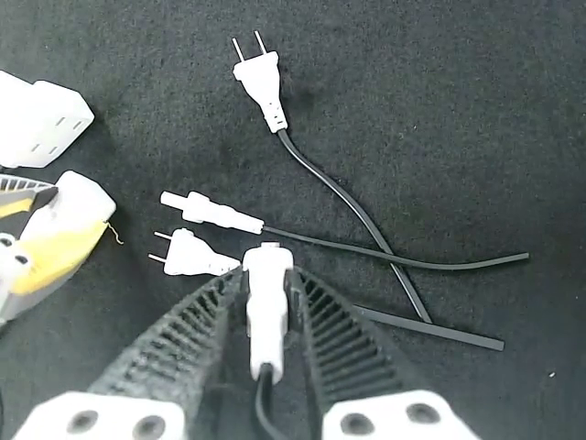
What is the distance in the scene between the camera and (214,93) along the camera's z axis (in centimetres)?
22.6

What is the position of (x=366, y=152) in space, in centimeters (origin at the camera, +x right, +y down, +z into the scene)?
(4.0, -3.1, 21.0)

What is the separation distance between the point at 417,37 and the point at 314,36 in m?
0.05

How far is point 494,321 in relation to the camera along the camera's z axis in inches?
7.66

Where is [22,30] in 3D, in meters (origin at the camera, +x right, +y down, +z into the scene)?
(-0.161, -0.111, 0.251)

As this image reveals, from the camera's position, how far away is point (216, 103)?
225mm

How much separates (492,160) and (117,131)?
197 mm

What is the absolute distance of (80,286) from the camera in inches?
9.14

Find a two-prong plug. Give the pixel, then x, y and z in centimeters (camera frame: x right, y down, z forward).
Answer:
(193, 259), at (-4.7, 2.3, 20.8)

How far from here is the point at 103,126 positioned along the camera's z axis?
236 mm

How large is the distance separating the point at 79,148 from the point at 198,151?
0.07 metres

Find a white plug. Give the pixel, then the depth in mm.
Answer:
(266, 307), 119 mm

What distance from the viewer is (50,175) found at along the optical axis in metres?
0.24

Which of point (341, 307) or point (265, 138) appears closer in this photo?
point (341, 307)

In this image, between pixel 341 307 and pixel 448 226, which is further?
pixel 448 226

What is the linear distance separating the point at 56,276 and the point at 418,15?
213 mm

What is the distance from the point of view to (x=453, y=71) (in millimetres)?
205

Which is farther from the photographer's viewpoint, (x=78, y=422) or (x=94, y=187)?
(x=94, y=187)

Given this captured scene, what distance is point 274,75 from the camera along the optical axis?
218mm
